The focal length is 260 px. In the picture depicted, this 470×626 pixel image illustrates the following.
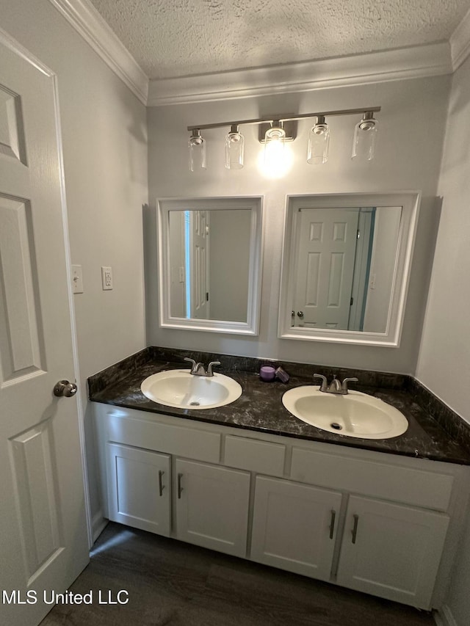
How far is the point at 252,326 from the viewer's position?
5.10 feet

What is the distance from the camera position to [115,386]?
136 cm

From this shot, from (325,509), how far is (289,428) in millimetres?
367

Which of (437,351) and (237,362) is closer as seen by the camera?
(437,351)

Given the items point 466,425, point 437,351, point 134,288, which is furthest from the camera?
point 134,288

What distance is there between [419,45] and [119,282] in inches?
69.1

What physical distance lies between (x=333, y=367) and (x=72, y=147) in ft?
5.25

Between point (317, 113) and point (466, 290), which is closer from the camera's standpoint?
point (466, 290)

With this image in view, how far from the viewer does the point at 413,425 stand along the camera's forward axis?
3.64 feet

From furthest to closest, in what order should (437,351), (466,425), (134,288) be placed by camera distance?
(134,288)
(437,351)
(466,425)

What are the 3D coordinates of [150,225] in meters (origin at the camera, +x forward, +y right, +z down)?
(1.59, -0.51, -0.53)

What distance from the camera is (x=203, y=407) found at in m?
1.17

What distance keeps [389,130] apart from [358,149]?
0.21 metres

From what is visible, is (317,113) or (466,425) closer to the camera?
(466,425)

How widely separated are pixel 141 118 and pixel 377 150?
1251mm

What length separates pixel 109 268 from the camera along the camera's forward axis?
1306 mm

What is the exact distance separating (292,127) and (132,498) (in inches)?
79.7

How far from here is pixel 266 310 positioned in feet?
5.01

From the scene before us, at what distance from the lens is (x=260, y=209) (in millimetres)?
1436

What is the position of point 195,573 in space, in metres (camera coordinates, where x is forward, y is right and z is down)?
(1.21, -0.18, 1.20)

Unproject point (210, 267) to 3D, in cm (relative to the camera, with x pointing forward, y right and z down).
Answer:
(158, -15, -27)

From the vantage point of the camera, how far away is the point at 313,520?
1088 mm

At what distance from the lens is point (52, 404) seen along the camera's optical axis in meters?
0.99
